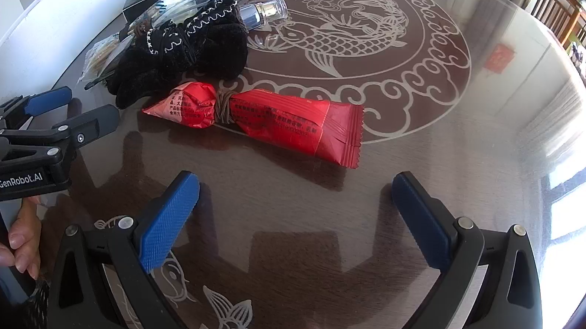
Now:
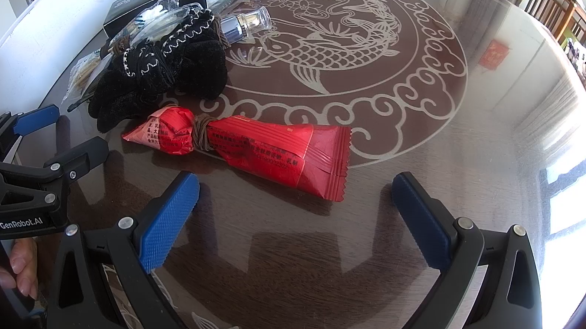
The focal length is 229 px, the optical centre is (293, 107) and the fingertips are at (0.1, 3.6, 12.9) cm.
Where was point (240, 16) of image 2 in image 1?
[258, 4]
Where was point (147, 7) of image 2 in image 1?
out of view
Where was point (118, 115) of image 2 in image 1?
[139, 90]
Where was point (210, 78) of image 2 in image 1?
[231, 58]
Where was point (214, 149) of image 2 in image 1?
[235, 121]
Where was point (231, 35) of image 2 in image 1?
[249, 22]
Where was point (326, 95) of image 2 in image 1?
[339, 78]
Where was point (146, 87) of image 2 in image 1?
[169, 64]
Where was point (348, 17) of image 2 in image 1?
[359, 11]
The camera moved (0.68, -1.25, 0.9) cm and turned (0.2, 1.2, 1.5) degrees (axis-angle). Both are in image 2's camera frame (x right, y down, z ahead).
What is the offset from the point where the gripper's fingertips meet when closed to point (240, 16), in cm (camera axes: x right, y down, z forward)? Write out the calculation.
Same point in image 1: (258, 4)
Lens distortion: too large to triangulate
Depth: about 16.8 cm
Right of the camera: about -4.3 cm
Down from the camera: about -7.3 cm
From the fingertips = (right, down, depth) - fingertips = (-4.3, -7.3, 16.8) - (0.1, 3.6, 12.9) = (-4.4, -10.9, 3.9) cm
Would the fingertips close on that exact spot? no
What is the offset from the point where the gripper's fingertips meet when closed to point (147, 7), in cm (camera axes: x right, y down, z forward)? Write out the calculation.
Same point in image 1: out of view, so can't triangulate
Depth: about 15.6 cm
Right of the camera: about -12.8 cm
Down from the camera: about -8.8 cm
From the fingertips = (right, down, depth) - fingertips = (-12.8, -8.8, 15.6) - (0.1, 3.6, 12.9) = (-12.9, -12.4, 2.7) cm
Would the fingertips close on that exact spot? no
